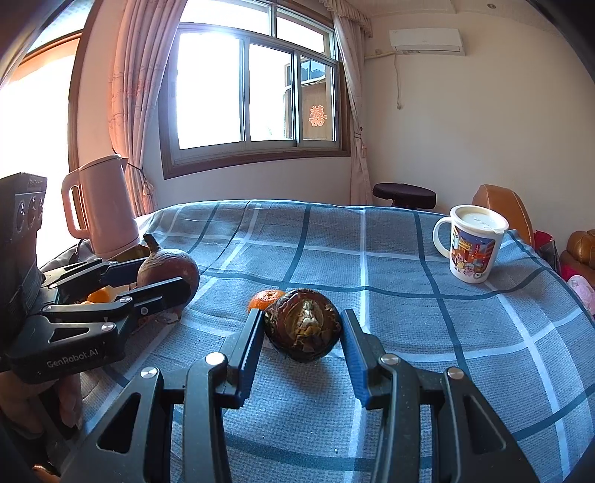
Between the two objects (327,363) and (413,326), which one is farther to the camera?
(413,326)

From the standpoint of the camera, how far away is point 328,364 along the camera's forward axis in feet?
0.59

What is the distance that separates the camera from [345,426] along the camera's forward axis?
125 mm

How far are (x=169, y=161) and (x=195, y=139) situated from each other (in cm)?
25.7

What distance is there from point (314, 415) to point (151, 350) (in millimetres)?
172

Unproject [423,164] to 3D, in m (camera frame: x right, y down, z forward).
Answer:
(1.264, -0.937, 1.955)

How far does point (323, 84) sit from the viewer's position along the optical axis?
181.2 cm

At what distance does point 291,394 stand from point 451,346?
0.16 m

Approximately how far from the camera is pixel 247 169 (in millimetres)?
1421

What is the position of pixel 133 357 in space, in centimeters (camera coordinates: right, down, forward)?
(-17.3, 10.5, 17.3)

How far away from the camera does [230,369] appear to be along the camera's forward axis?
72 millimetres

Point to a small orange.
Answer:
[264, 299]

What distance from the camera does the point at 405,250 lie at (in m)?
0.35

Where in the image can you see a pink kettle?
[100,208]

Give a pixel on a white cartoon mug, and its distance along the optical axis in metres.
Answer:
(474, 244), 0.243 metres

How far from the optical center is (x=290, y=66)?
143.0 cm

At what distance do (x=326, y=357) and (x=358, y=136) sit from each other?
7.855 ft

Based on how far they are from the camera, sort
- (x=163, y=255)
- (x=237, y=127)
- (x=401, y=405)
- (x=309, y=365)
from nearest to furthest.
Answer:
1. (x=401, y=405)
2. (x=163, y=255)
3. (x=309, y=365)
4. (x=237, y=127)

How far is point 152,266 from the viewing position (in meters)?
0.14

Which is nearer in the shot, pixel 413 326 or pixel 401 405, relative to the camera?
pixel 401 405
